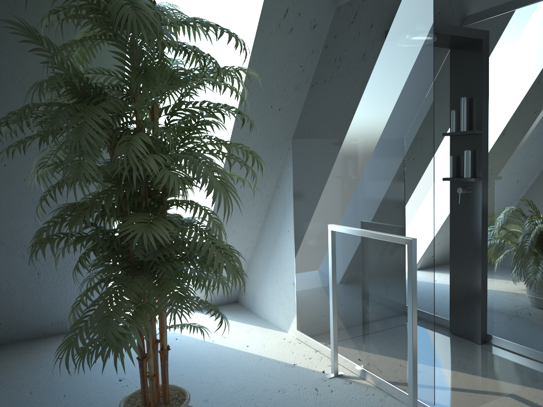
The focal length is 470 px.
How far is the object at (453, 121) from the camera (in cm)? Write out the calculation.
Edge pixels: (453, 109), (453, 132)
True size: about 14.9 cm
Size in the image = 132 - 109 = 23 px
Depth = focal length * true size / size in the image = 470 * 14.9 / 23 = 304.5 cm
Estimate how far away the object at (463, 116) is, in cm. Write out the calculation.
Edge pixels: (464, 96), (464, 131)
True size: about 22.0 cm
Size in the image = 131 - 96 = 35 px
Depth = focal length * true size / size in the image = 470 * 22.0 / 35 = 295.4 cm
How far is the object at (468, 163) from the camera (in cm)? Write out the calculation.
Edge pixels: (467, 149), (467, 178)
True size: about 17.9 cm
Size in the image = 178 - 149 = 29 px
Depth = focal length * true size / size in the image = 470 * 17.9 / 29 = 290.1 cm
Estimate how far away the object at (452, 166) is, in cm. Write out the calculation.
Edge pixels: (451, 155), (452, 177)
True size: about 14.3 cm
Size in the image = sqrt((452 - 451)^2 + (177 - 155)^2) = 22 px
Depth = focal length * true size / size in the image = 470 * 14.3 / 22 = 305.5 cm
